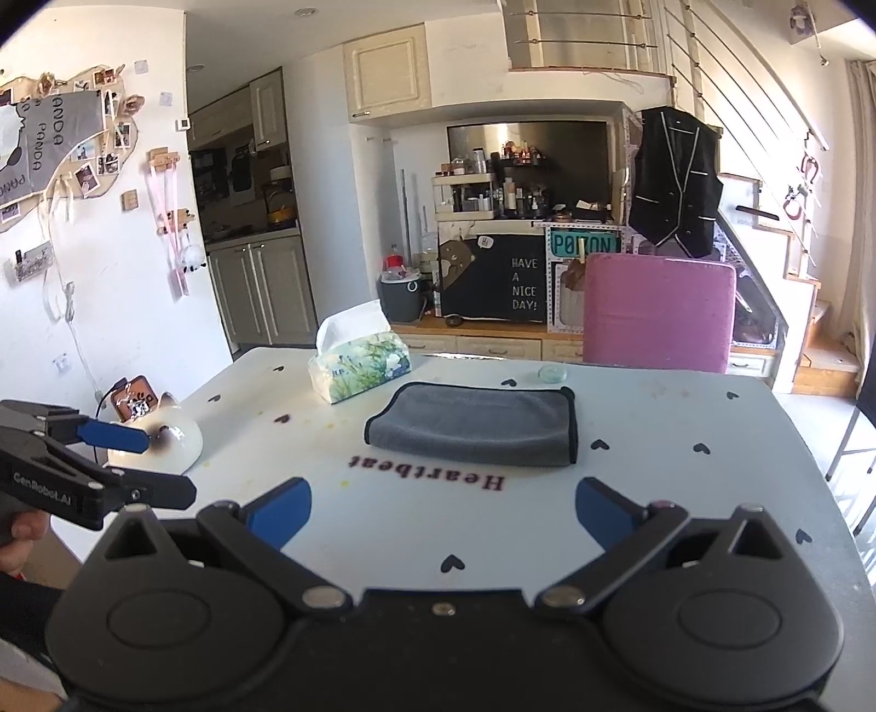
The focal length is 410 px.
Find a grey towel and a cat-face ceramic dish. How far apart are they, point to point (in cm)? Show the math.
Grey towel: at (527, 429), depth ≈ 58.2 cm
Cat-face ceramic dish: at (174, 448), depth ≈ 53.2 cm
Offset in the image plane ≈ 54.7 cm
Depth offset = 58.2 - 53.2 = 5.0 cm
Straight-line distance = sqrt(offset in the image plane^2 + depth offset^2) = sqrt(54.7^2 + 5.0^2) = 54.9 cm
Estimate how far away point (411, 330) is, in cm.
241.3
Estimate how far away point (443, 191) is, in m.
2.120
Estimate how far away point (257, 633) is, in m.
0.046
